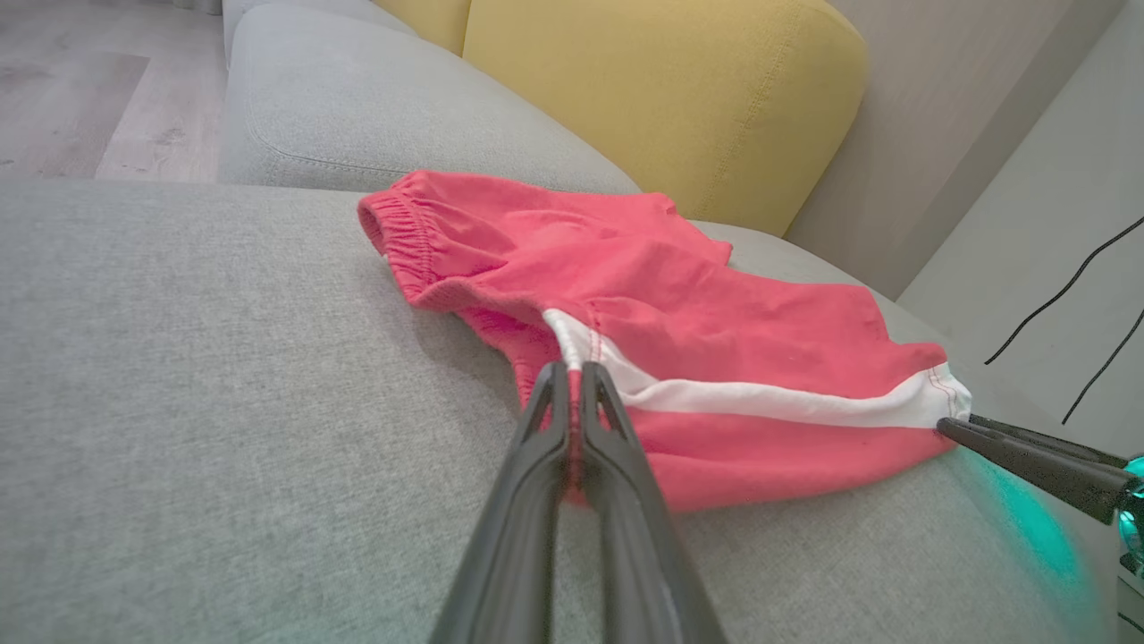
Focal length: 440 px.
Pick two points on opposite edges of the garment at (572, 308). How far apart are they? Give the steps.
Actual span ≈ 30.6 cm
Edges: (359, 210), (912, 465)
Span in the image = sqrt((912 - 359)^2 + (465 - 210)^2) = 609 px
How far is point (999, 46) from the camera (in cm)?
61.8
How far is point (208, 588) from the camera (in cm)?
9.6
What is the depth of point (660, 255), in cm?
24.8
